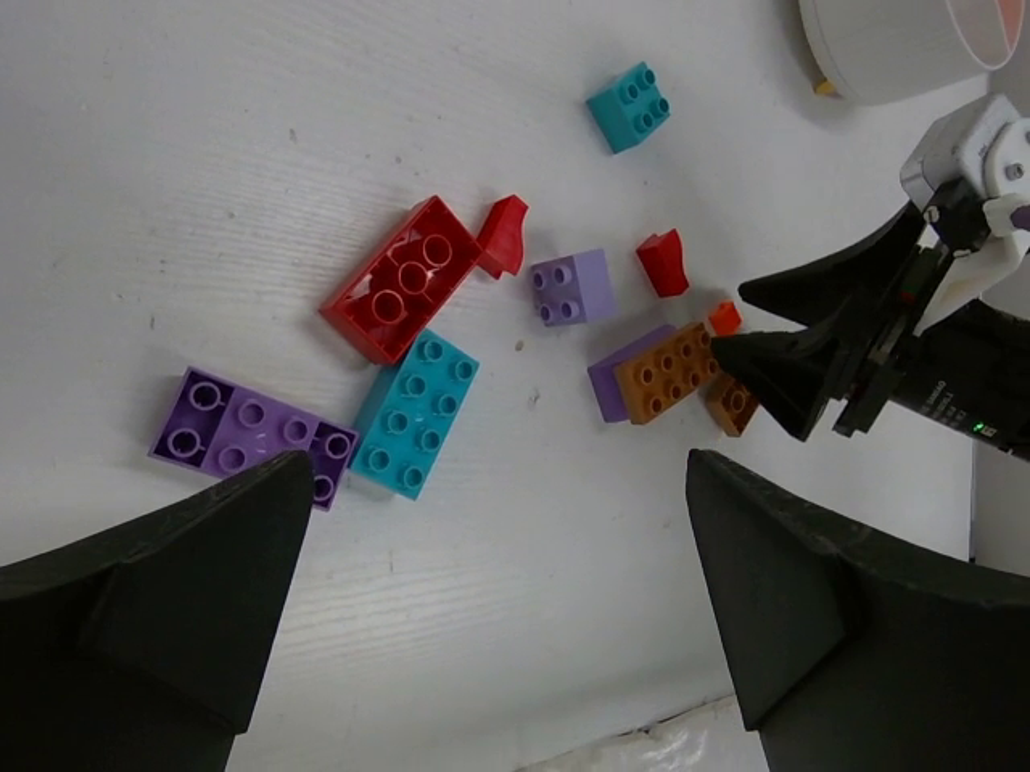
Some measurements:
Operator: Give your best guess for how wide the small teal brick at pixel (628,106) is.
Robot: 1.4 inches
Operator: Give your best guess for how wide the lilac brick at pixel (572,288) is.
Robot: 1.4 inches
Operator: Let's figure out how wide the red brick at pixel (404,279) is.
Robot: 1.3 inches
Operator: I need the length of the red brick at pixel (404,279).
Robot: 2.6 inches
Operator: Estimate the distance between the camera and the purple plate at pixel (251,433).
Robot: 8.5 inches
Operator: What's the range from the camera to the small teal brick at pixel (628,106)?
Robot: 12.5 inches
